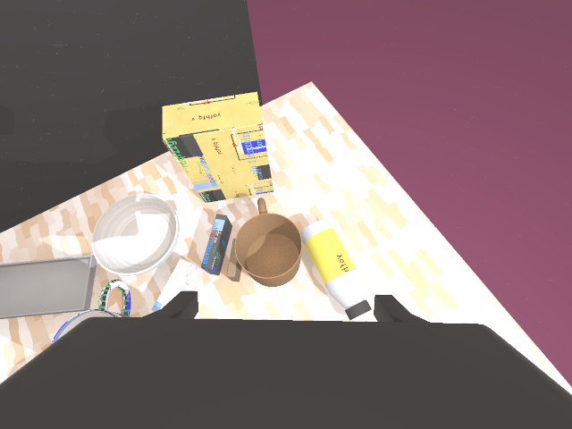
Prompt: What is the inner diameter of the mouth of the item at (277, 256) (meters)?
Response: 0.077 m.

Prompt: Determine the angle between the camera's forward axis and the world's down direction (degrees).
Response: 23°.

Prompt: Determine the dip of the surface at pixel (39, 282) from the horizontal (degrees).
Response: 0°.

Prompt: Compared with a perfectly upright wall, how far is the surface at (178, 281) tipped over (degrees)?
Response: 89°.

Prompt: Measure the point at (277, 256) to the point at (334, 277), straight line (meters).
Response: 0.089 m.

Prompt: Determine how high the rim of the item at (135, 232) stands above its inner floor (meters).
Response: 0.028 m.

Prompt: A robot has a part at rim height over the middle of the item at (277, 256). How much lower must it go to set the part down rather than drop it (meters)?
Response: 0.068 m.

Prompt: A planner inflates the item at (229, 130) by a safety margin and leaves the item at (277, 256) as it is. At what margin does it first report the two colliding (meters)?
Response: 0.030 m.

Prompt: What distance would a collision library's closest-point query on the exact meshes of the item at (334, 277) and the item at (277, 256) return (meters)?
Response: 0.006 m.

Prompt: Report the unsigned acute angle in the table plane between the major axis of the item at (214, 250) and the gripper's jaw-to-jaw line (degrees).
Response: 80°.

